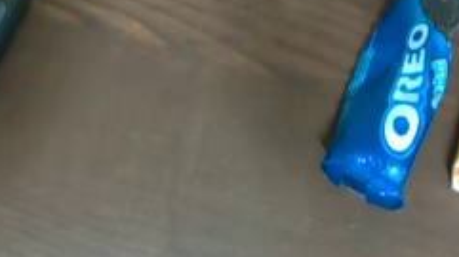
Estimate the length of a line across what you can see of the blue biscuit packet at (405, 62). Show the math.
Real size ~ 5.6 cm
Edges: (367, 46), (447, 81)
Size in pixels = sqrt((447 - 367)**2 + (81 - 46)**2) = 87 px
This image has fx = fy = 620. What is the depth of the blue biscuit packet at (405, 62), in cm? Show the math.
Distance from the camera = focal length * real size / size in pixels = 620 * 5.6 / 87 = 39.9 cm
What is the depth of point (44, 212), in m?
0.389
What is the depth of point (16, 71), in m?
0.412
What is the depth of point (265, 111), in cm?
40.6
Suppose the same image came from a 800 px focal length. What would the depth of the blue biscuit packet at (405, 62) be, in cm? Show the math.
Distance from the camera = focal length * real size / size in pixels = 800 * 5.6 / 87 = 51.5 cm
